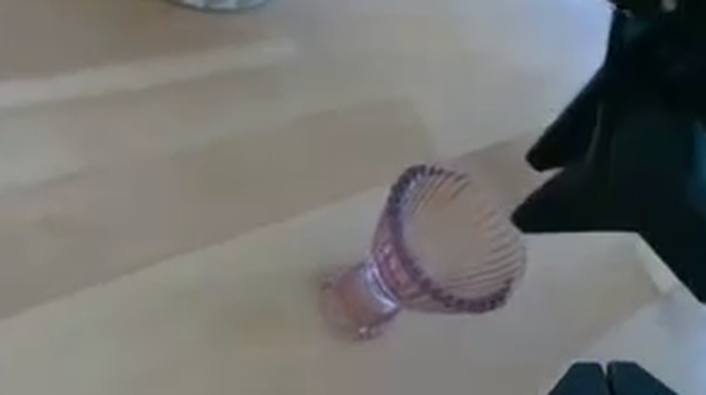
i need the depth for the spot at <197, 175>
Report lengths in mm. 387 millimetres
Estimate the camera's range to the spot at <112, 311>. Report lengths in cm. 34 centimetres
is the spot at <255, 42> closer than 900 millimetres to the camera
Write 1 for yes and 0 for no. 1
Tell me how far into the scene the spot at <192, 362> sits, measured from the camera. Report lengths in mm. 346 millimetres
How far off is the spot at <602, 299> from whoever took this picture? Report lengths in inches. 19 inches
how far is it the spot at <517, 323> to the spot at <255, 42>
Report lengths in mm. 208 millimetres
